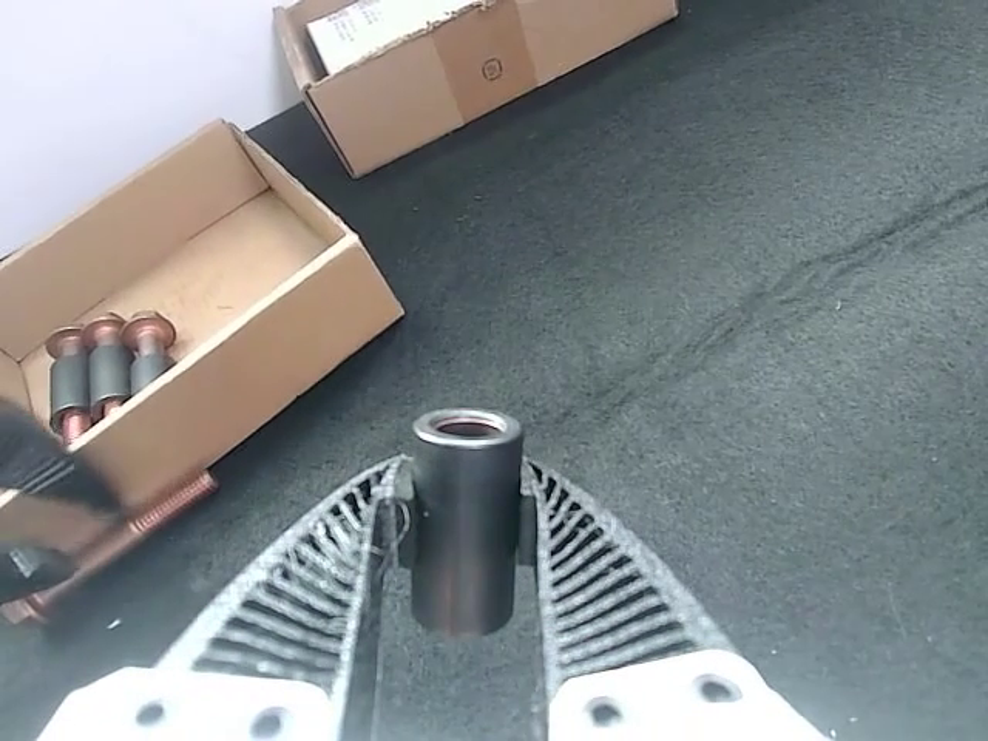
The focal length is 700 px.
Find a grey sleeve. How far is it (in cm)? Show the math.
Position in the image: (463, 524)
Edges: (463, 409), (463, 636)
Apparent size = 636 - 409 = 227 px
Real size ≈ 4.0 cm
Distance = focal length · real size / apparent size = 700 · 4.0 / 227 = 12.3 cm
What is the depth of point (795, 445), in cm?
20.3
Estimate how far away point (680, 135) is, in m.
0.30
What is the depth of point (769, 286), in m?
0.24
